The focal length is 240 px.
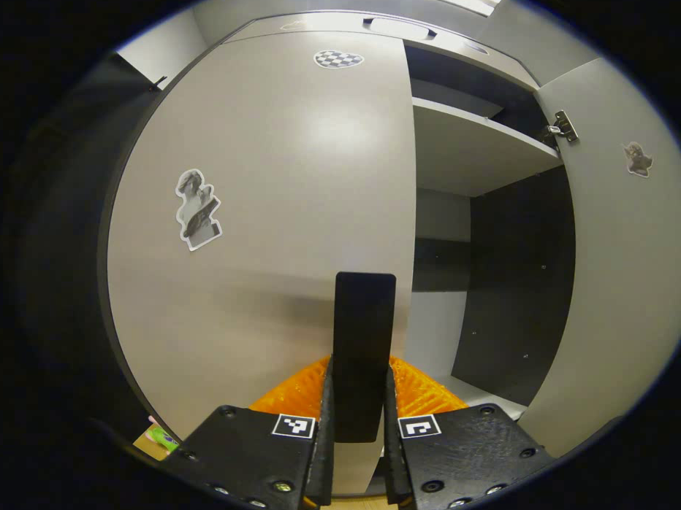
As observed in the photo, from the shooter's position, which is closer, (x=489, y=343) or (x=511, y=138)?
(x=511, y=138)

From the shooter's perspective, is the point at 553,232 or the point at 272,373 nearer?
the point at 272,373

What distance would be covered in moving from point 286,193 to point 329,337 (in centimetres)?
10.7

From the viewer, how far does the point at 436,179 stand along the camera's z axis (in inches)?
13.87

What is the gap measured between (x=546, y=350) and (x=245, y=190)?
0.397m

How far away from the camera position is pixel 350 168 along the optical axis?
142 mm

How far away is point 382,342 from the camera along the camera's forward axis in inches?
4.20

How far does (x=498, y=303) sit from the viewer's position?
0.334m

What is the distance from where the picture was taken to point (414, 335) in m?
0.441

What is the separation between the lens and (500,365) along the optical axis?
0.958ft

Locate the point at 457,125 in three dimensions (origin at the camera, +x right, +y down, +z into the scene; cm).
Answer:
(11.5, -15.3, 18.2)

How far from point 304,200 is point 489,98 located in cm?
37.9

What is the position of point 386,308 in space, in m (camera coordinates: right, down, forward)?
(0.021, 0.029, 0.106)

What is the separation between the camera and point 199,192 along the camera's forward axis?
0.439ft

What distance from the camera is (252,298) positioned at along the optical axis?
0.138 meters

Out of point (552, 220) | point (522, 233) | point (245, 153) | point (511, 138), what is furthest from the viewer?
point (522, 233)

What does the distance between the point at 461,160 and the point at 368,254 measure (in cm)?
23.8

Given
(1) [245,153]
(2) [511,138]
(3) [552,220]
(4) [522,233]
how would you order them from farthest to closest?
(4) [522,233], (3) [552,220], (2) [511,138], (1) [245,153]

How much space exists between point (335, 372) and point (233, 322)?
2.96 inches

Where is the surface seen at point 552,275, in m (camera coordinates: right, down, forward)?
(0.281, 0.031, 0.216)

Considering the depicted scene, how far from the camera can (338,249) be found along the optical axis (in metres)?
0.142

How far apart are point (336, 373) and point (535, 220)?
0.345 m

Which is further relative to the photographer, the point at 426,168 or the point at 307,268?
the point at 426,168
